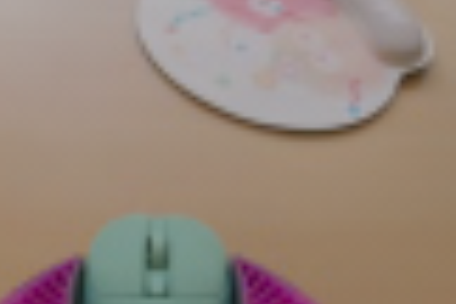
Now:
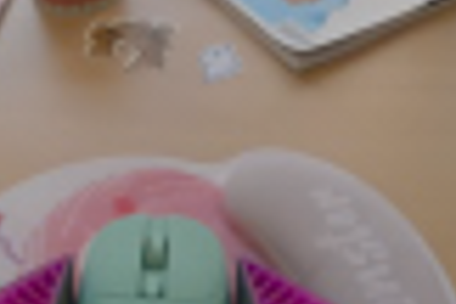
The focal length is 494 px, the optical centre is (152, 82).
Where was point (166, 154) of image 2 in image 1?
out of view
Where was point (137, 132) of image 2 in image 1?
out of view
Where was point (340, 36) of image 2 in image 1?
out of view
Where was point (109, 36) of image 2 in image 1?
out of view
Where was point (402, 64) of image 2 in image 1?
out of view
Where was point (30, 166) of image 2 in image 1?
out of view
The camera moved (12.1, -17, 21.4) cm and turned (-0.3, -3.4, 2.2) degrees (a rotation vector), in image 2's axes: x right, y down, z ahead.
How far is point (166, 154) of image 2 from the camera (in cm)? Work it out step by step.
In image 1: out of view, so can't triangulate
Depth ~ 25.7 cm
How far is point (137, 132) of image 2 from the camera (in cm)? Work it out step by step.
In image 1: out of view, so can't triangulate
Depth ~ 26.9 cm
